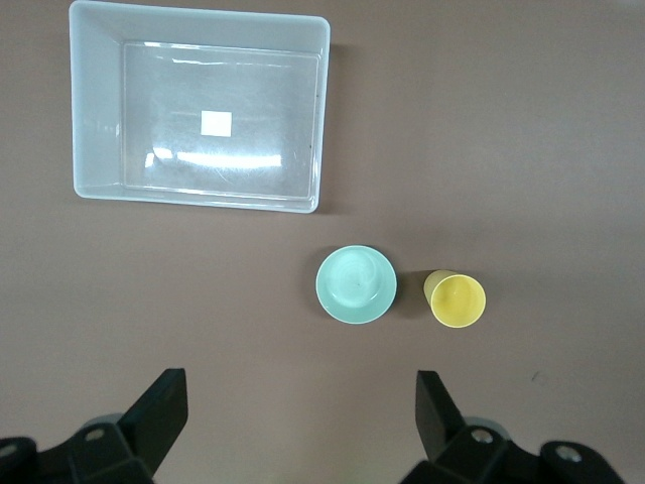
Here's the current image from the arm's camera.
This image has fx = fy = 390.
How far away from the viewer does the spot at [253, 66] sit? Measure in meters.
0.573m
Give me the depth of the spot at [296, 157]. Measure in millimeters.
592mm
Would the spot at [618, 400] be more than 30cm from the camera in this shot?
Yes
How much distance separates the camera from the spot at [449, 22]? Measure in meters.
0.564m
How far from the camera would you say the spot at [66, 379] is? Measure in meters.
0.642m
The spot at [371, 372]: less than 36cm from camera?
No
